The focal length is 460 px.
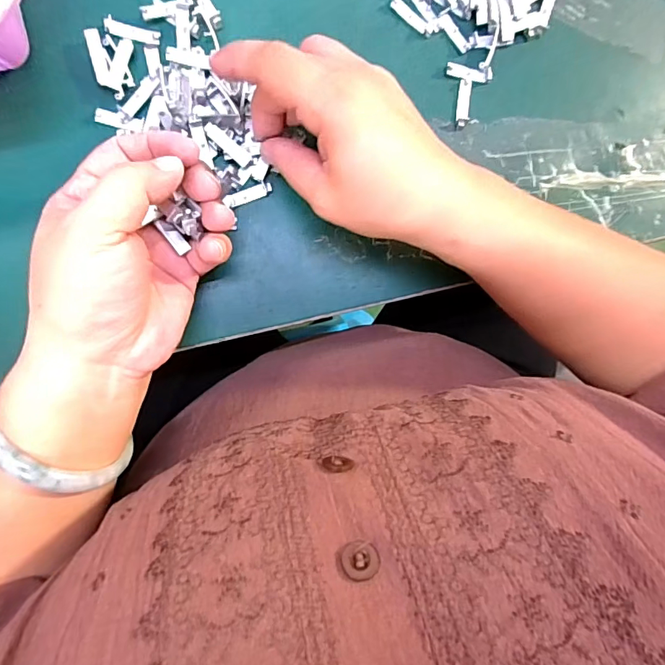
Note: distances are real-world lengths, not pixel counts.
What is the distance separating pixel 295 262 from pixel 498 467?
0.156 meters

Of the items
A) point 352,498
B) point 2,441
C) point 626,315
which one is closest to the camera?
point 352,498

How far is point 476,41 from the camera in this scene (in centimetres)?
27.5

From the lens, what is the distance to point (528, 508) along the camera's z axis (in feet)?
0.536

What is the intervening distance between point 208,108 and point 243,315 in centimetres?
11.8

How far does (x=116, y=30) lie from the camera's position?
9.65 inches

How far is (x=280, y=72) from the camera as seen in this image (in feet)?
0.631

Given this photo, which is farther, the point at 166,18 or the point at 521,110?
the point at 521,110

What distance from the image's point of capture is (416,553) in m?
0.160

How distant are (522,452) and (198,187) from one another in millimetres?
181

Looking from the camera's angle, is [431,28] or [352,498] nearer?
[352,498]

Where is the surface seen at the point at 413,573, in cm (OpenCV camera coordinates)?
(2.7, 8.0, 15.7)

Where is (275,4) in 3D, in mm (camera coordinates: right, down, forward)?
(-33, -192, 262)

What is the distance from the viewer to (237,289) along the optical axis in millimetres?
265

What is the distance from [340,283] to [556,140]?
16.9 cm

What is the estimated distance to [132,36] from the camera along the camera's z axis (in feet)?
0.809

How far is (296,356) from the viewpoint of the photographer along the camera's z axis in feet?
1.046

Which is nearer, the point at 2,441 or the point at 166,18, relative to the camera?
the point at 2,441

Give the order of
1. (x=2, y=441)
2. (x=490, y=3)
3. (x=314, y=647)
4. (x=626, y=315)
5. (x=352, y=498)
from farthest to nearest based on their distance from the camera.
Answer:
(x=490, y=3)
(x=626, y=315)
(x=2, y=441)
(x=352, y=498)
(x=314, y=647)

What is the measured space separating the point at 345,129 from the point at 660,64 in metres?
0.256

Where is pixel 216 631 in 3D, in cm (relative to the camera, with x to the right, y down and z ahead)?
(-3.5, 9.0, 14.3)

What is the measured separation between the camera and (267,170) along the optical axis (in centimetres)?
26.0

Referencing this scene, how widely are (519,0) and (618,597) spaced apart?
313 millimetres
